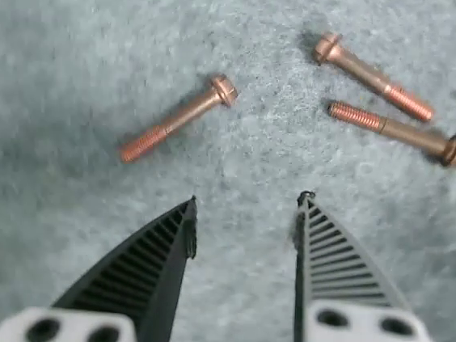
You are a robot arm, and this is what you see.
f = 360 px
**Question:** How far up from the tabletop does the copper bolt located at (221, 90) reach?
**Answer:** I'd say 1.5 centimetres.

